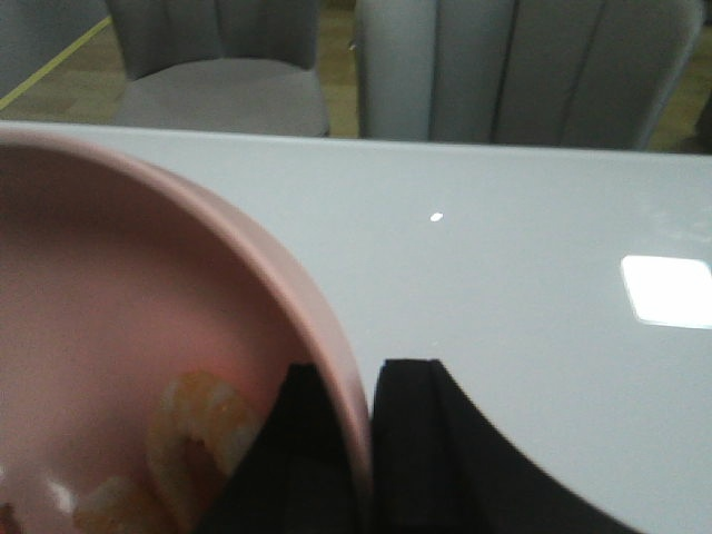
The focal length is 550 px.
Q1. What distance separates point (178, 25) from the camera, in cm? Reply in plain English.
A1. The depth of point (178, 25) is 130.1 cm.

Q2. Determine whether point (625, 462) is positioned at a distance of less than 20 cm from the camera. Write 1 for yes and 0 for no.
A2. 0

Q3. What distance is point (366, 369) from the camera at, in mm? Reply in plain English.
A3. The distance between the lens and point (366, 369) is 333 mm.

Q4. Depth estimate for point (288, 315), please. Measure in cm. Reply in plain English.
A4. In this image, the depth of point (288, 315) is roughly 8.8 cm.

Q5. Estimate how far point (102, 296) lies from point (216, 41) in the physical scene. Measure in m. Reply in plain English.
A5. The segment joining point (216, 41) and point (102, 296) has a length of 1.360 m.

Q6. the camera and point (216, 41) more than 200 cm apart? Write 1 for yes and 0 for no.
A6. 0

